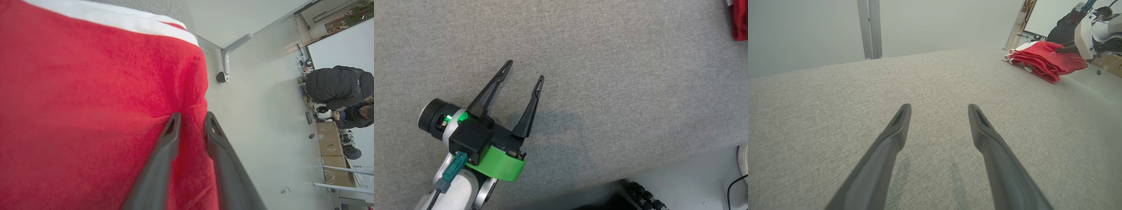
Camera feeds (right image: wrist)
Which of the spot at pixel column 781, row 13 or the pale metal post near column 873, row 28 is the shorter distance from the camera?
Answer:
the spot at pixel column 781, row 13
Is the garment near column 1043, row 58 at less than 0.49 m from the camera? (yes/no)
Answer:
yes
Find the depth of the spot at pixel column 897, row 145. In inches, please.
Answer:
3.1 in
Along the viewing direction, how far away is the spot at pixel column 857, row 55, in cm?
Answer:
56.5 cm
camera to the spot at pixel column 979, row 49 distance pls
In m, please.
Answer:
0.519 m
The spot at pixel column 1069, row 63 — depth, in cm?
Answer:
34.2 cm
